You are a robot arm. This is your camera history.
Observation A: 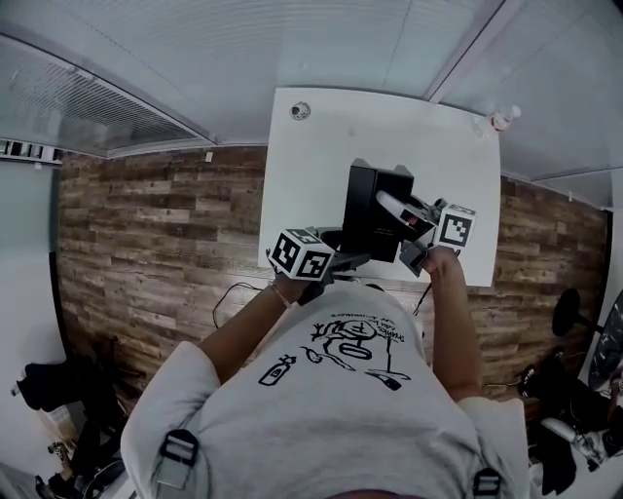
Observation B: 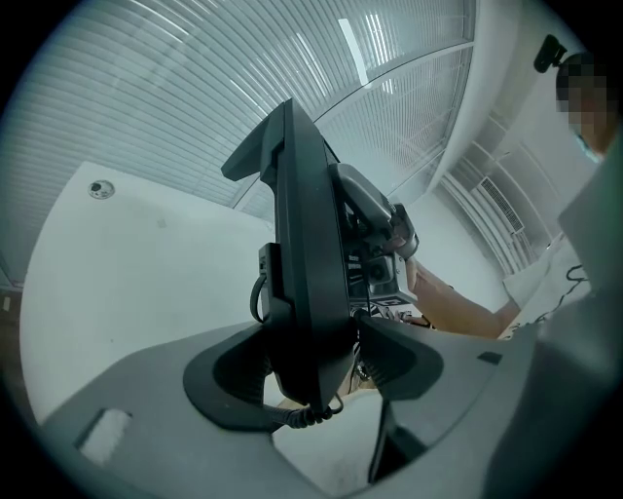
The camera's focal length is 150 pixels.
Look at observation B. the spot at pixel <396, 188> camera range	1.246 metres
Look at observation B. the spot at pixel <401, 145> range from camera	0.737 metres
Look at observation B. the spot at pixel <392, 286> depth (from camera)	0.145 metres
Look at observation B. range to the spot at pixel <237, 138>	0.360 metres
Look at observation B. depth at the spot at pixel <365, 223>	0.154 metres
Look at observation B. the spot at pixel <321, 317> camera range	0.089 metres
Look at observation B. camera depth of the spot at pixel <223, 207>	0.487 metres
